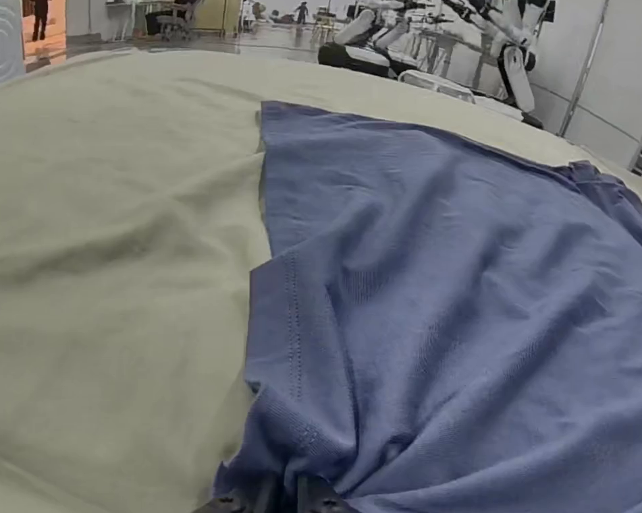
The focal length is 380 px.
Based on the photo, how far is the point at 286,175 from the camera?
0.274m

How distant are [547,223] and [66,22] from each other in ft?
26.334

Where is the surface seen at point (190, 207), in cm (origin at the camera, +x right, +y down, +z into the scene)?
(-7.8, -3.1, 22.2)

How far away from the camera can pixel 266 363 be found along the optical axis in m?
0.138

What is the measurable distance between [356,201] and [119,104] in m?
0.340

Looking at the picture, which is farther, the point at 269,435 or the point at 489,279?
the point at 489,279

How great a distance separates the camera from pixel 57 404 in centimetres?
10.6

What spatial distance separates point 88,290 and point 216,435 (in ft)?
0.301

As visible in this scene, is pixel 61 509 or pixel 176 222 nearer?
pixel 61 509

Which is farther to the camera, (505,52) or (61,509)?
(505,52)

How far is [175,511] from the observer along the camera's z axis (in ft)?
0.301

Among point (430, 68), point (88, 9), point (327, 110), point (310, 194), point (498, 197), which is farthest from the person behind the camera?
point (88, 9)

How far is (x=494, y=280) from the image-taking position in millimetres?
219

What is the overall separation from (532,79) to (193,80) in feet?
14.312

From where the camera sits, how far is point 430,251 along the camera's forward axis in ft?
0.756

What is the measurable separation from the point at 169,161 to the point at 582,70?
3.990 meters

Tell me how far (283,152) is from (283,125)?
0.319 ft

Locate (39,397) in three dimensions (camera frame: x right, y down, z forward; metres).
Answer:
(-0.100, 0.047, 0.105)

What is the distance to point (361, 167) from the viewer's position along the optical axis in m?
0.312

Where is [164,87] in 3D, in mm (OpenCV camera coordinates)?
(-218, -252, 496)

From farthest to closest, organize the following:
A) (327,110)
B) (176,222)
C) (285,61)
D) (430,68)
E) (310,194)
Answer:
(430,68) → (285,61) → (327,110) → (310,194) → (176,222)

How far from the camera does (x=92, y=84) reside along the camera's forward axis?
509mm

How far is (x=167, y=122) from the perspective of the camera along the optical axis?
0.359m
